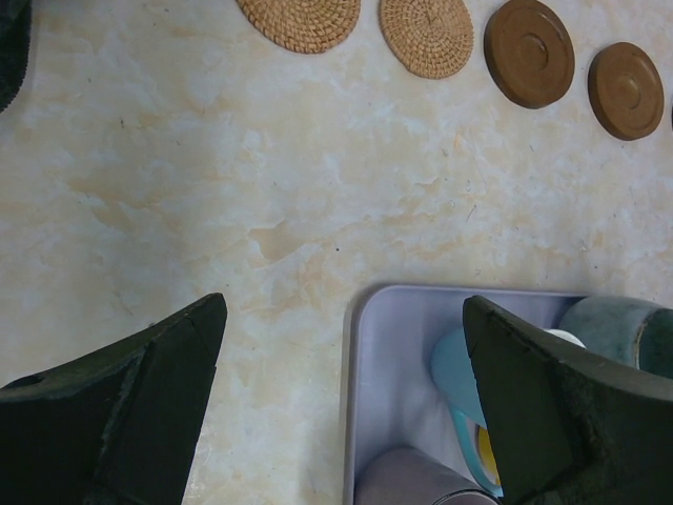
**Question:** how much further forward from fingertips to the tray @ (x=395, y=407)
Tell me briefly.
**Answer:** About 40 mm along the axis.

**Question:** Along the approach axis, how far is the woven coaster @ (x=428, y=34) ahead of the jaws? Tell me briefly.
**Answer:** 311 mm from the fingertips.

**Question:** Left of the end effector or right of it, where's the tray @ (x=395, y=407)? Tell me briefly.
**Answer:** The answer is right.

**Question:** how much do we shift the wrist sideways to center the fingers on the woven coaster @ (x=428, y=34)
Tell me briefly.
**Answer:** It comes to 75 mm to the right.

